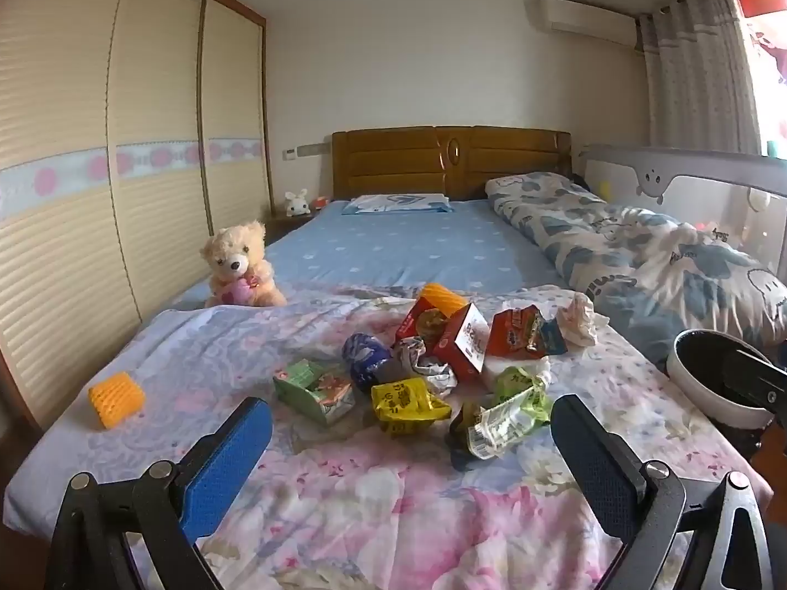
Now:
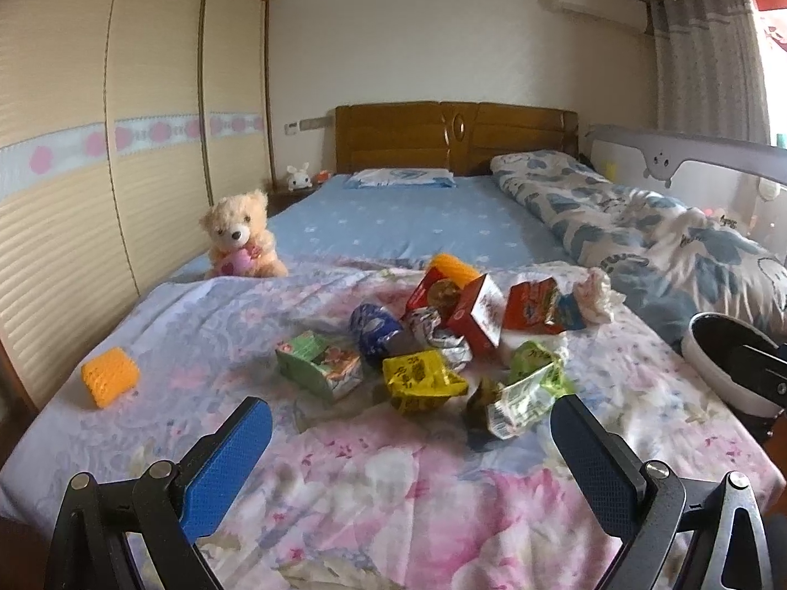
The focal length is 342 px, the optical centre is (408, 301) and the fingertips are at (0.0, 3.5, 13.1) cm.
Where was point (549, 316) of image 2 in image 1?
[531, 342]
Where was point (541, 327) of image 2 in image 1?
[524, 353]
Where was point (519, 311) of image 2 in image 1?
[502, 338]
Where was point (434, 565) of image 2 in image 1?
[417, 574]
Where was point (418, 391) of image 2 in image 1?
[404, 416]
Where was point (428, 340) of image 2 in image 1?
[414, 368]
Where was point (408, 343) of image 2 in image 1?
[395, 371]
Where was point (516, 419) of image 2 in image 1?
[496, 441]
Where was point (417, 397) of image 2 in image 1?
[403, 421]
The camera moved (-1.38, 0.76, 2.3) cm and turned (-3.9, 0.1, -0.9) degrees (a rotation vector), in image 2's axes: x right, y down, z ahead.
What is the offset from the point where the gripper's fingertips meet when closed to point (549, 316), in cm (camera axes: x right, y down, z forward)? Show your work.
Same point in image 1: (531, 342)
Lens distortion: too large to triangulate
Depth by eye ≈ 34.5 cm
Right of the camera ≈ 15.1 cm
Down from the camera ≈ 1.7 cm
From the fingertips = (right, down, depth) - fingertips = (15.1, 1.7, 34.5) - (0.0, 3.5, 13.1) = (15.1, -1.8, 21.4) cm
Between the fingers? no
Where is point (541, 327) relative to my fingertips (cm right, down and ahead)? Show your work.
Same point in image 1: (524, 353)
Lens distortion: too large to triangulate
Depth by eye ≈ 34.5 cm
Right of the camera ≈ 14.2 cm
Down from the camera ≈ 2.8 cm
From the fingertips = (right, down, depth) - fingertips = (14.2, 2.8, 34.5) - (0.0, 3.5, 13.1) = (14.2, -0.7, 21.4) cm
Between the fingers? no
